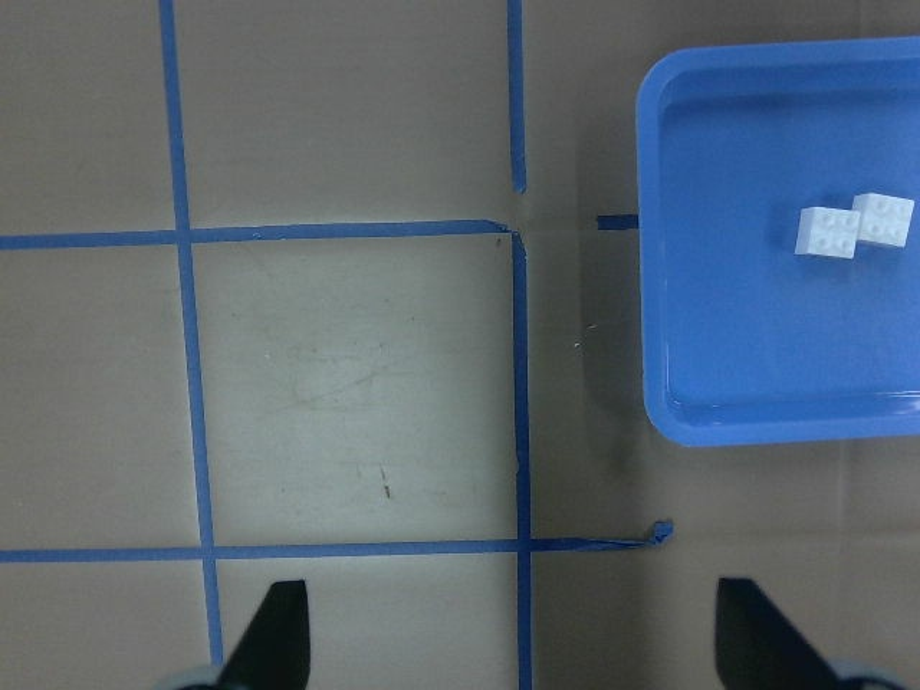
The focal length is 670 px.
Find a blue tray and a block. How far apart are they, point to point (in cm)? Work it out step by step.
Blue tray: at (771, 345), depth ≈ 48.6 cm
Block: at (828, 230), depth ≈ 45.6 cm
Gap across the image ≈ 8.3 cm
Depth gap = 48.6 − 45.6 = 3.0 cm
Distance = √(gap across the image² + depth gap²) = √(8.3² + 3.0²) = 8.8 cm
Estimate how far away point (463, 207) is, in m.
0.476
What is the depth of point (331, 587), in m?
0.510
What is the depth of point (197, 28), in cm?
46.2
